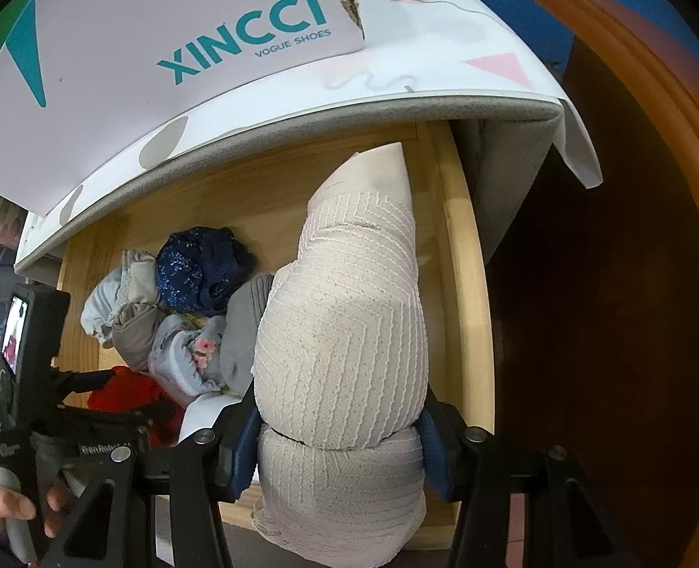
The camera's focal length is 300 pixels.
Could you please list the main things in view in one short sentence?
A gripper holds a rolled cream cloth over an open wooden drawer of folded clothes, with a white box above.
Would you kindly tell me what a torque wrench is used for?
Tightening bolts to a set torque
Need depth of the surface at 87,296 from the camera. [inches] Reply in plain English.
10.0 inches or so.
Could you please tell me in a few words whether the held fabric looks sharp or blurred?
Fairly sharp, with visible texture
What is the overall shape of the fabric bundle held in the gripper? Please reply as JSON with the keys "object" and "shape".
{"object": "fabric bundle", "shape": "elongated roll, pinched in near the gripper"}
